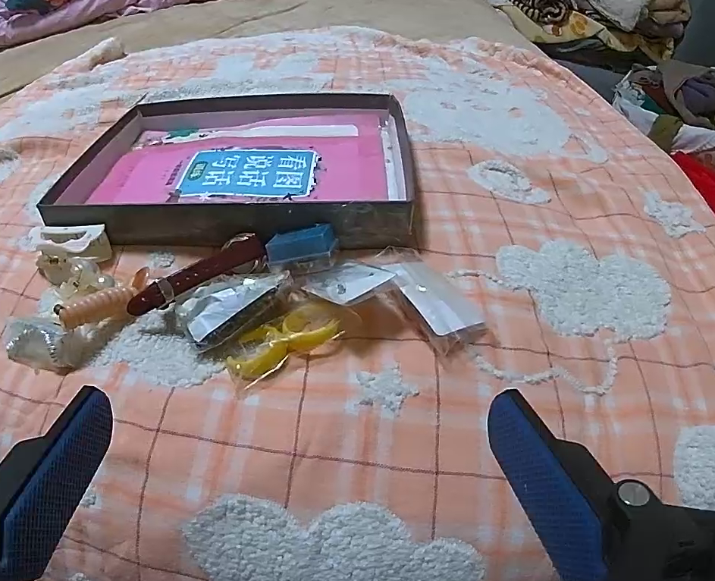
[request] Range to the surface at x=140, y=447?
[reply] Depth: 0.227 m.
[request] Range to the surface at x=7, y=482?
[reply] Depth: 0.063 m.
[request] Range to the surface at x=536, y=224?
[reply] Depth: 0.368 m.
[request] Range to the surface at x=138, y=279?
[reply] Depth: 0.302 m.
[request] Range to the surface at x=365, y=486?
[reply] Depth: 0.223 m.
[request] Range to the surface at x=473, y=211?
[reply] Depth: 0.375 m.
